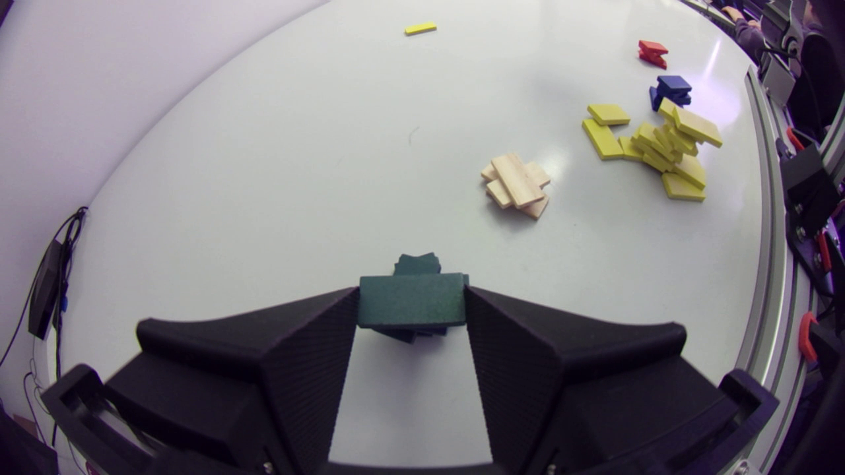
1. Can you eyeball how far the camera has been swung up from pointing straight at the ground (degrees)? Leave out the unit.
30
